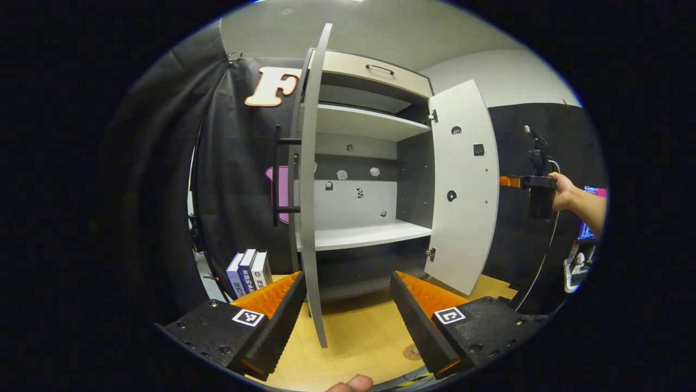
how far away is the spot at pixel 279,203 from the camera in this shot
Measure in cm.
It's roughly 68.7 centimetres from the lens.
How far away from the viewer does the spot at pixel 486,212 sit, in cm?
Maybe 35.9 centimetres.
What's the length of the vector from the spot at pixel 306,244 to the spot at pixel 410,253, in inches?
I get 25.2 inches.
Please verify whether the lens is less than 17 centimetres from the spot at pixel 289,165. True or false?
false
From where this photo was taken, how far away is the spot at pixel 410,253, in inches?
27.2 inches, roughly.
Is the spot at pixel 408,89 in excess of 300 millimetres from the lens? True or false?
true
